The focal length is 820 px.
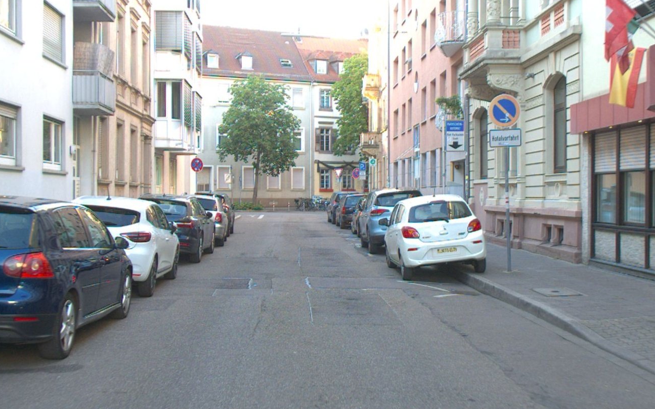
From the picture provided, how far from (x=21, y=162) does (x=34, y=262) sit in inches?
461

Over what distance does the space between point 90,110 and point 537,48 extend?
12.1 m

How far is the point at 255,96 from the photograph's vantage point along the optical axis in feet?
230

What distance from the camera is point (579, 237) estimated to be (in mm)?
16778

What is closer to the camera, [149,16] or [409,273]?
[409,273]

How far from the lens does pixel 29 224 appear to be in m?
7.52

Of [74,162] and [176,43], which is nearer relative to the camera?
[74,162]

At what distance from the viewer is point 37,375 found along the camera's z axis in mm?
7290

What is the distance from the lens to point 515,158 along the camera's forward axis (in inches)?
861

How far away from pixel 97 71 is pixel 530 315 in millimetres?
15583

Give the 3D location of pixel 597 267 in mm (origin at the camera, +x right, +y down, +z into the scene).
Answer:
(5198, 1157, 15775)

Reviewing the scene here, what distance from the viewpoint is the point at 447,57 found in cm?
2993

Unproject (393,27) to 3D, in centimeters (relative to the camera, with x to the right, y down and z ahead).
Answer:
(376, -967, 4672)

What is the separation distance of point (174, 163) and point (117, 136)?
14788 mm

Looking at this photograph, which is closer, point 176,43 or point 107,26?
point 107,26

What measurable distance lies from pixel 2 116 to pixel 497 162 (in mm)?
13130

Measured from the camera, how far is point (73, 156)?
22421 millimetres

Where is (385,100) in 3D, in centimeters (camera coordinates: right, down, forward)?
(363, -619, 5094)

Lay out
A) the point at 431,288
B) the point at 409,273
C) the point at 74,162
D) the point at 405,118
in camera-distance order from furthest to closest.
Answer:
the point at 405,118 > the point at 74,162 > the point at 409,273 > the point at 431,288

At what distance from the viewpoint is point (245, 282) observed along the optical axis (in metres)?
14.7

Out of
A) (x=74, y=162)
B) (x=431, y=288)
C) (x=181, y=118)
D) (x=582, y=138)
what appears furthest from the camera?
(x=181, y=118)

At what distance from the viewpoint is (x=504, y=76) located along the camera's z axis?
2062cm

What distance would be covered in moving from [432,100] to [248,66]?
47.6 metres
